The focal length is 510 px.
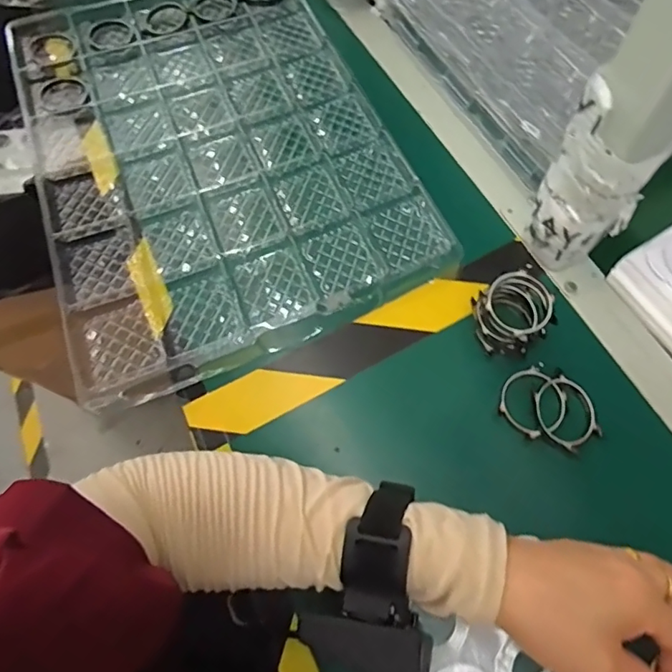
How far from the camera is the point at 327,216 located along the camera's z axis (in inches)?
17.19

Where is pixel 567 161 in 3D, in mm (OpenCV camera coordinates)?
(156, -118, 321)

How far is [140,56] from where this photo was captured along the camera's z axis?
514 millimetres

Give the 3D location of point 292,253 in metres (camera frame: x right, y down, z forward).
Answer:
(-0.035, -0.071, 0.423)

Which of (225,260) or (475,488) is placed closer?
(475,488)

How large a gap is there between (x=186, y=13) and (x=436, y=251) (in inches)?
14.97

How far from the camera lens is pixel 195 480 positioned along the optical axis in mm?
302

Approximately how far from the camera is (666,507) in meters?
0.341

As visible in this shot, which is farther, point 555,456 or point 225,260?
point 225,260

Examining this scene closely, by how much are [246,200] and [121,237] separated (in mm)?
107

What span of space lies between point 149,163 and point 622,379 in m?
0.444

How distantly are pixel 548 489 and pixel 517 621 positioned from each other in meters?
0.105

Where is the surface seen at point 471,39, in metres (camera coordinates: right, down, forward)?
(0.121, -0.263, 0.417)

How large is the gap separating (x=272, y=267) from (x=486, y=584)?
0.267 meters

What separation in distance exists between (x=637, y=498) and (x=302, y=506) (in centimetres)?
22.2

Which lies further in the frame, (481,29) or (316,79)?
(316,79)

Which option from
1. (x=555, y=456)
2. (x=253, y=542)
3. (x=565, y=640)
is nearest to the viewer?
(x=565, y=640)

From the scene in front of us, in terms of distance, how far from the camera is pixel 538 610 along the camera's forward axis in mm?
261

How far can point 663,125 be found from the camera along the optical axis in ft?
0.865

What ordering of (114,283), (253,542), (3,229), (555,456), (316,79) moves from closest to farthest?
(253,542) → (555,456) → (114,283) → (316,79) → (3,229)

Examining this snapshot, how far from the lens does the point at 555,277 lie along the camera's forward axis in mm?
407

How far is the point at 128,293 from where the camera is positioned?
0.416 meters

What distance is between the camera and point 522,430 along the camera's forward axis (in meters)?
0.361
